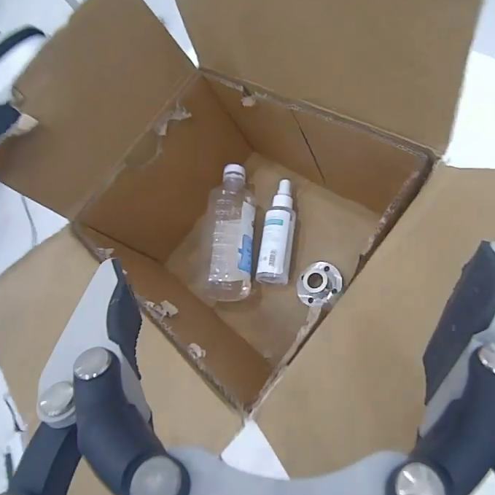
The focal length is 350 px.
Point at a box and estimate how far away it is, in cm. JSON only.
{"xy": [326, 80], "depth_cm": 28.4}
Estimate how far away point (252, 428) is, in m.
0.384
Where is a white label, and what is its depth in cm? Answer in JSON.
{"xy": [278, 224], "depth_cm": 42.5}
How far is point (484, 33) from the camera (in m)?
1.202
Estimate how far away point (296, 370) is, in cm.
23.3
